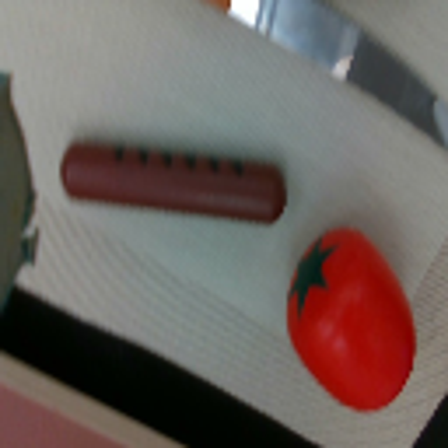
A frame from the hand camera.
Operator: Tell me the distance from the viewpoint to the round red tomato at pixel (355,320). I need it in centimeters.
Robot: 17.6cm
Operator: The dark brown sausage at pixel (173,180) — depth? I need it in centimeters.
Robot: 19.0cm
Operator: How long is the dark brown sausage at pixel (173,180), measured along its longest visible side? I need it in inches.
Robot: 4.0in
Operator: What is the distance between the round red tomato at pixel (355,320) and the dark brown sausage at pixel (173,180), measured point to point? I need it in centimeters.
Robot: 9.0cm
